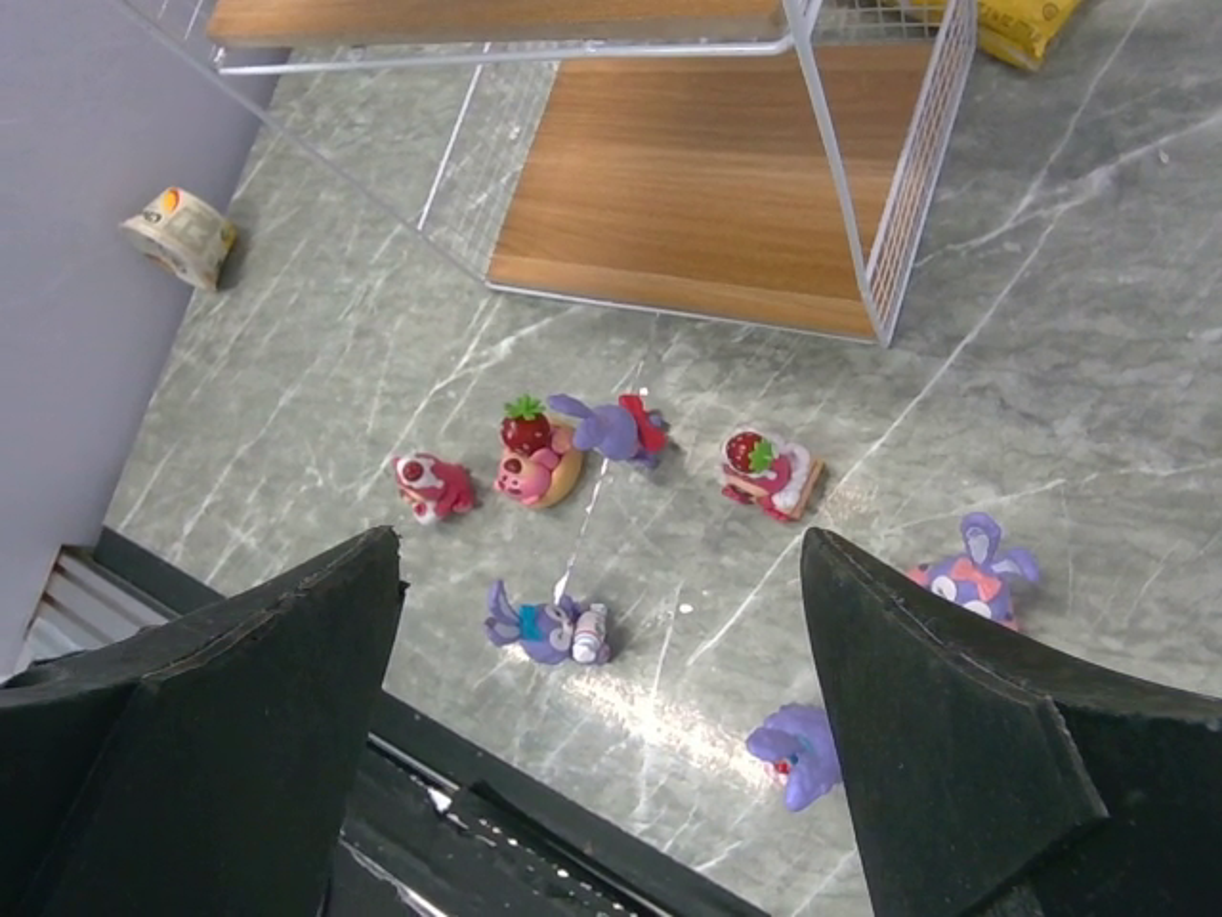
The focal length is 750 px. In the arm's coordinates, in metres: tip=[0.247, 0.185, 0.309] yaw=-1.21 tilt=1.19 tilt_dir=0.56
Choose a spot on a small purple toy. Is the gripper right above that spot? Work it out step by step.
Small purple toy: at (795, 744)
Where the gripper would land: (861, 622)
Offset right in the picture: about -0.023 m
Offset up in the picture: about -0.059 m
Picture right, in the arm's axes = (cos(yaw), sin(yaw)) = (cos(-1.21), sin(-1.21)) = (0.353, -0.936)
Picture up, in the arm's axes = (-sin(yaw), cos(yaw)) = (0.936, 0.353)
Move = offset right * picture right + offset up * picture up = -0.023 * (0.353, -0.936) + (-0.059) * (0.936, 0.353) = (-0.063, 0.001) m
Target = tip + move = (0.247, 0.185) + (-0.063, 0.001) = (0.184, 0.186) m
Length of the move = sqrt((-0.063)^2 + 0.001^2) = 0.063 m
Lined up (within 0.02 m)? 0.063 >= 0.02, so no
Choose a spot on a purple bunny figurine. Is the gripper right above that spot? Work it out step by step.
Purple bunny figurine: at (978, 577)
Where the gripper would land: (861, 622)
Offset right in the picture: about 0.062 m
Offset up in the picture: about 0.015 m
Picture right, in the arm's axes = (cos(yaw), sin(yaw)) = (cos(-1.21), sin(-1.21)) = (0.353, -0.936)
Picture up, in the arm's axes = (-sin(yaw), cos(yaw)) = (0.936, 0.353)
Move = offset right * picture right + offset up * picture up = 0.062 * (0.353, -0.936) + 0.015 * (0.936, 0.353) = (0.036, -0.053) m
Target = tip + move = (0.247, 0.185) + (0.036, -0.053) = (0.283, 0.132) m
Length of the move = sqrt(0.036^2 + (-0.053)^2) = 0.064 m
Lined up (within 0.02 m)? 0.064 >= 0.02, so no
